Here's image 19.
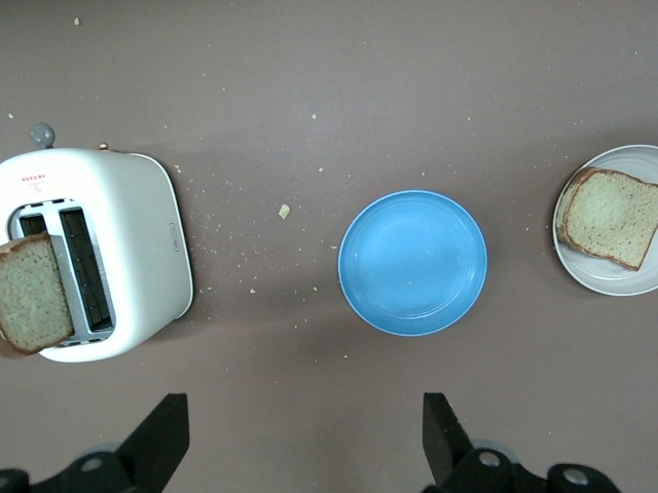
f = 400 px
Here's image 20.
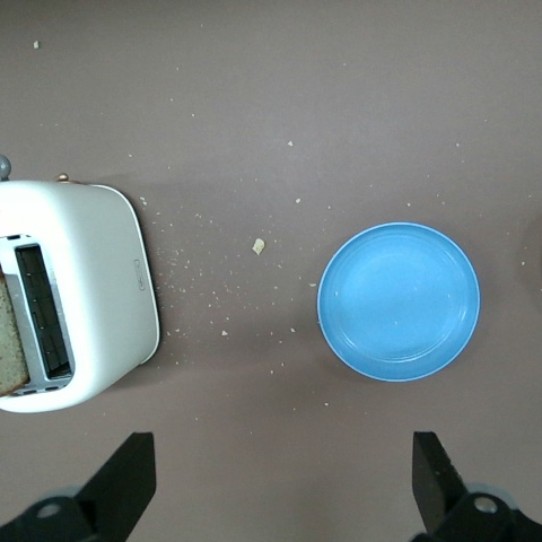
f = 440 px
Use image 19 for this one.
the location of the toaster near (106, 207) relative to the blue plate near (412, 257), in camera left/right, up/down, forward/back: 33.4cm left, 5.1cm up and 15.5cm back
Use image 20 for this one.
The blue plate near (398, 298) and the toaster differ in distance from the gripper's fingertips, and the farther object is the blue plate.
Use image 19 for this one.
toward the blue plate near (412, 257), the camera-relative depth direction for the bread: farther
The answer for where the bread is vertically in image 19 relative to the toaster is down.
